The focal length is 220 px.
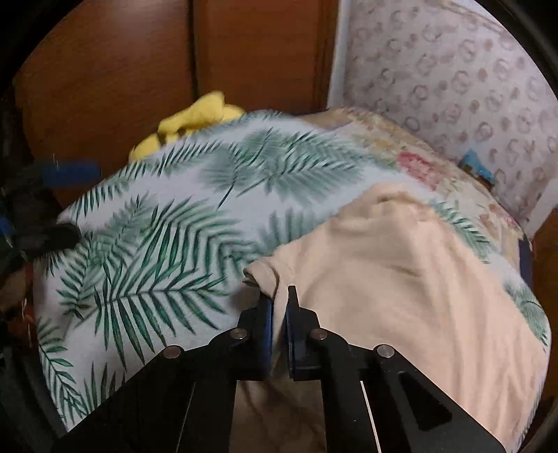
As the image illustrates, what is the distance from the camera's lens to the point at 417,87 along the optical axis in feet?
3.82

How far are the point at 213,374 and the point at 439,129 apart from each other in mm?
2016

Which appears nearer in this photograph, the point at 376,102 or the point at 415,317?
the point at 415,317

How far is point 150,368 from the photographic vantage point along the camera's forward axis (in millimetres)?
54

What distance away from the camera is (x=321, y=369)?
0.210ft

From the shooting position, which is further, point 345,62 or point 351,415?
point 345,62

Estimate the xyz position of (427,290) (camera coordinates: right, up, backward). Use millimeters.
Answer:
(118, -43, -136)

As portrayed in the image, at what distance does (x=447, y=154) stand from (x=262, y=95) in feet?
5.18

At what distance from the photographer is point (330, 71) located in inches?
35.52

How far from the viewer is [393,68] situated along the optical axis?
121.0cm

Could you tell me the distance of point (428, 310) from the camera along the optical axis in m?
0.13

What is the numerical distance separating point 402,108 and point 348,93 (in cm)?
55.7

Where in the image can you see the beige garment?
[401,279]

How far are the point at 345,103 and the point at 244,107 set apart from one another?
151.0 cm

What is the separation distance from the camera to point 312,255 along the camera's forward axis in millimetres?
155

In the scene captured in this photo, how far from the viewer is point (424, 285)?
0.14 meters

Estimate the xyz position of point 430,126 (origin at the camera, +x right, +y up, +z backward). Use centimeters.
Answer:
(126.9, 91.0, -128.5)

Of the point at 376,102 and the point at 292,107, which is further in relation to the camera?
the point at 376,102
